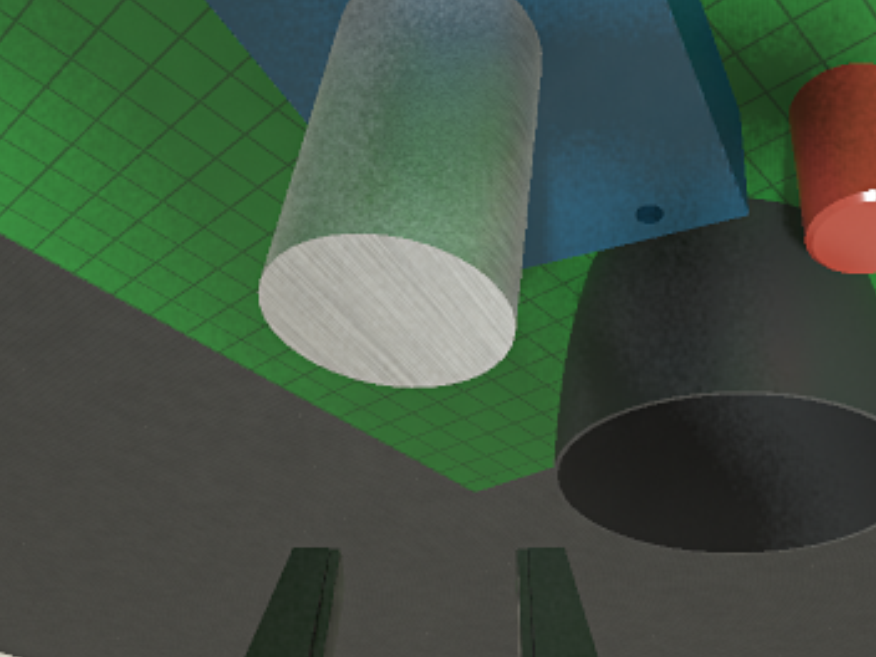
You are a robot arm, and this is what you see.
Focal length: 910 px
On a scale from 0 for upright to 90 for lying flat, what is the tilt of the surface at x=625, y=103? Roughly 90 degrees
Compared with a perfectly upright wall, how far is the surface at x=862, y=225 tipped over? Roughly 90 degrees
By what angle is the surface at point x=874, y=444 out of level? Roughly 87 degrees
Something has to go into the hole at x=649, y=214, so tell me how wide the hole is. Roughly 0.7 cm
